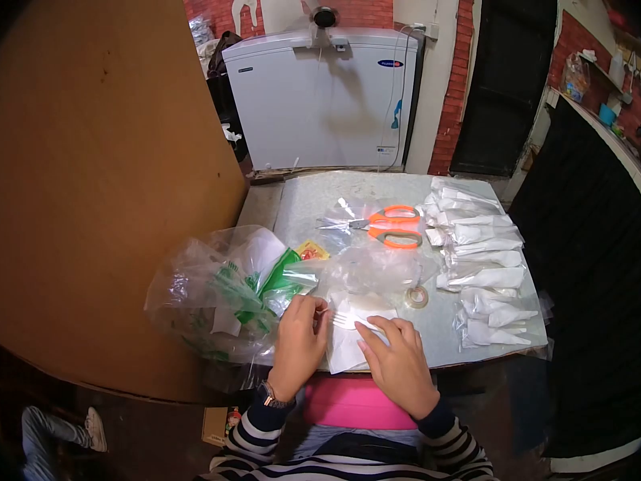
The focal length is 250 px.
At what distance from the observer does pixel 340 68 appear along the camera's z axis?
941 millimetres

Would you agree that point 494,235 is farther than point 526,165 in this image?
No

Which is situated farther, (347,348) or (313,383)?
(313,383)

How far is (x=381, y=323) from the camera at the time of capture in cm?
31.9

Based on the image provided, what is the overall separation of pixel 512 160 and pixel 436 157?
503 mm

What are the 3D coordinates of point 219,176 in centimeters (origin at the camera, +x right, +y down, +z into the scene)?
(-19.8, -12.7, 44.6)

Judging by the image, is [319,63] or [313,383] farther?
[319,63]

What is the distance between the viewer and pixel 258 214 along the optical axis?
1.697ft

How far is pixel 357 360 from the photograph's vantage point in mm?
323

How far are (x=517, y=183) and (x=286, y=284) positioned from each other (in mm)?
1421

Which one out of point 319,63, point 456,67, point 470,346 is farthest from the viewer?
point 319,63

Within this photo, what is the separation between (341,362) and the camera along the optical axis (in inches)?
12.54

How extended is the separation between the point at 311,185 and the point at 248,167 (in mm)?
1085

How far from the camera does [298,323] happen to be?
0.287 meters

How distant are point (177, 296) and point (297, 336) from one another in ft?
0.489

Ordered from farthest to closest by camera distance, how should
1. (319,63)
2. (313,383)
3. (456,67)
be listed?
1. (319,63)
2. (456,67)
3. (313,383)

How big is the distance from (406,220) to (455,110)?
2.445 feet

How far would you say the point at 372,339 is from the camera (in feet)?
1.018

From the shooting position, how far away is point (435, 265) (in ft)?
1.328

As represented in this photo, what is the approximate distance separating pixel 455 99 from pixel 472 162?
0.411 meters

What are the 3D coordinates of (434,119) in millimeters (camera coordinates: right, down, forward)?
(503, -532, 907)

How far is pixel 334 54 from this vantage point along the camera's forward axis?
87.3cm

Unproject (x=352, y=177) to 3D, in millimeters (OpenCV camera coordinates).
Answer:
(75, -149, 563)
